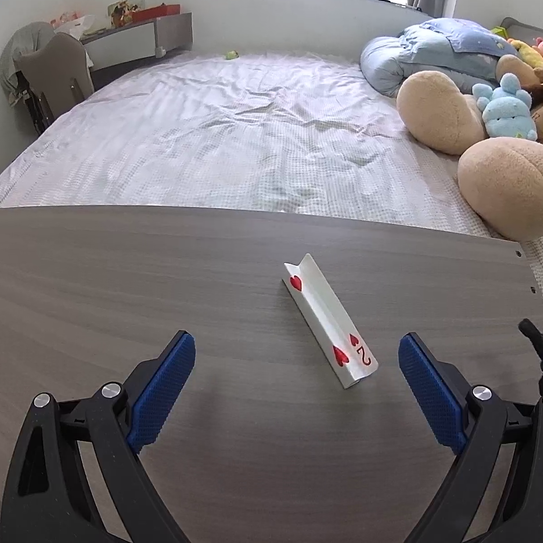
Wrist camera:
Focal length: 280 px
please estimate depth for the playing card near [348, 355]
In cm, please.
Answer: roughly 14.3 centimeters
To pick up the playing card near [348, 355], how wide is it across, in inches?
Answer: roughly 0.9 inches
